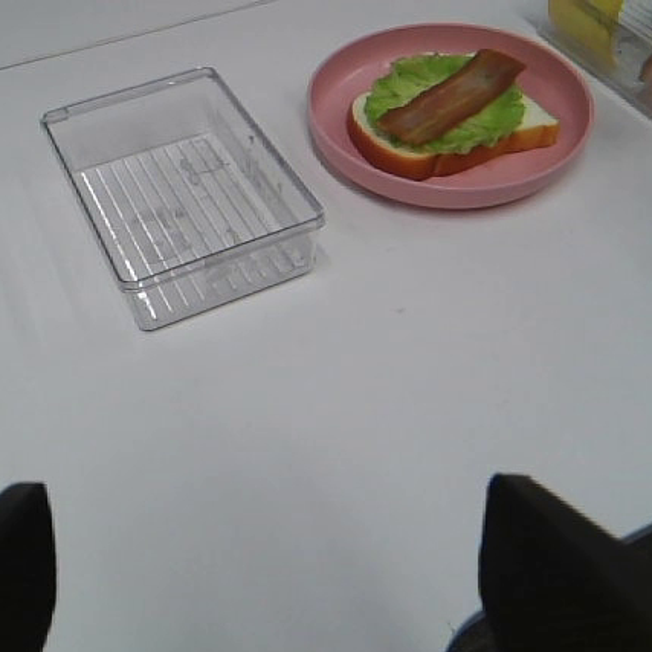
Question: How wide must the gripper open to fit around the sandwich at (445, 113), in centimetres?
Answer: That'd be about 13.1 centimetres.

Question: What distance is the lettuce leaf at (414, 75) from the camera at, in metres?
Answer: 0.584 metres.

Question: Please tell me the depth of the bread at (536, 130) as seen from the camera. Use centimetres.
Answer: The bread at (536, 130) sits about 54.8 centimetres away.

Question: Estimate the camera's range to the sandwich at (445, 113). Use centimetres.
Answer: About 54.7 centimetres from the camera.

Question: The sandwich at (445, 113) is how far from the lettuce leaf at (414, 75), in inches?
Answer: Just about 2.2 inches.

